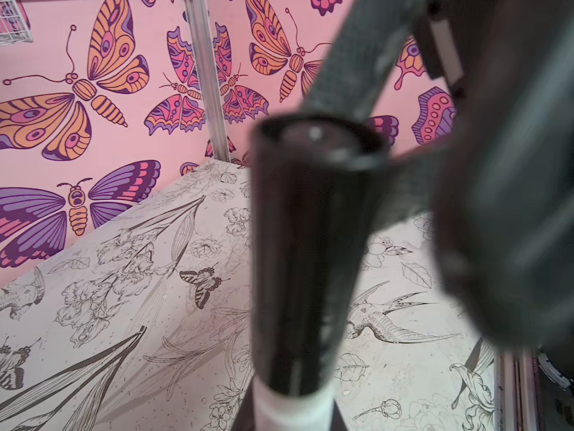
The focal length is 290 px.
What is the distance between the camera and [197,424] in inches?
11.98

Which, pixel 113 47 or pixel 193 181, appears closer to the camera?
pixel 113 47

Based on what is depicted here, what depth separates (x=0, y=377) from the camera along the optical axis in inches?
13.92

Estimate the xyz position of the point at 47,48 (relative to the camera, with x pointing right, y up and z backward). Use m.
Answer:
(-0.392, 0.256, -0.479)

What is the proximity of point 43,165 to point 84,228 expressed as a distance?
0.13 m

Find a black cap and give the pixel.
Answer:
[301,249]

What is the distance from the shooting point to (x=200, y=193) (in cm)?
68.8

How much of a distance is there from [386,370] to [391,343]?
0.04m

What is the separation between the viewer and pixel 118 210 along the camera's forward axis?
0.64m

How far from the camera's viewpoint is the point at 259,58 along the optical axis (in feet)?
2.21

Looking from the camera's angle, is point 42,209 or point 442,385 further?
point 42,209

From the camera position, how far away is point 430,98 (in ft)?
1.76

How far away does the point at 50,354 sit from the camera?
1.233 feet

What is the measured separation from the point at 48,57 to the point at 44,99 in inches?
2.49

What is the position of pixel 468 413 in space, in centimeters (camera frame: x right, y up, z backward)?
(19.6, -19.9, -30.4)

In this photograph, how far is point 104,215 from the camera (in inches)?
24.17

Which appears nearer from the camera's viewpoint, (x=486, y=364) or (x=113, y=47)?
(x=486, y=364)

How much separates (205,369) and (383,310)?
0.25 metres
